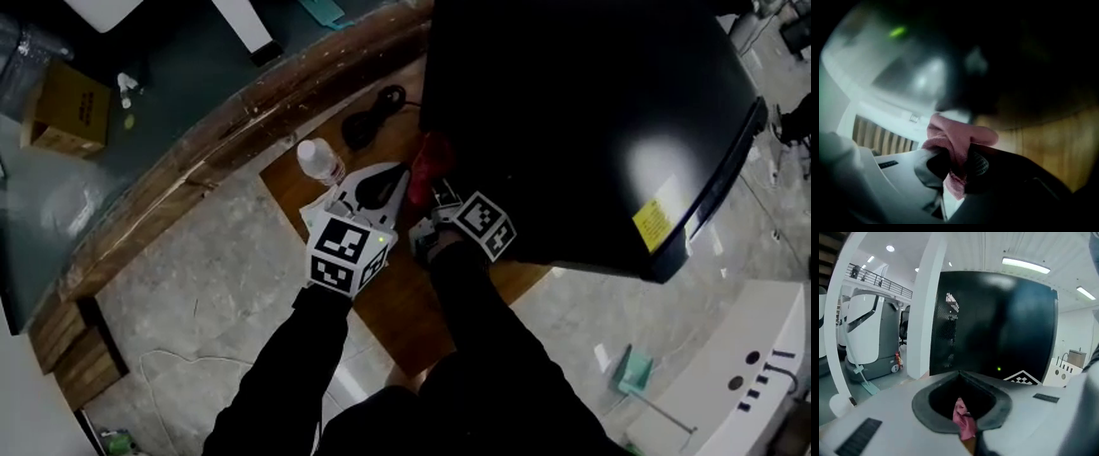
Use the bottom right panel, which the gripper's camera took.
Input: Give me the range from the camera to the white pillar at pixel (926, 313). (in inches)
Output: 36.2
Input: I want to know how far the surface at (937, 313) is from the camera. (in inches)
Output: 8.6
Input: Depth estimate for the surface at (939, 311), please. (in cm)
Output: 21.7
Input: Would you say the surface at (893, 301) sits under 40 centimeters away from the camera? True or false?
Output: false
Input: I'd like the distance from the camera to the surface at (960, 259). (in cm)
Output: 151.3
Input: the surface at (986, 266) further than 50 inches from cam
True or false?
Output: true
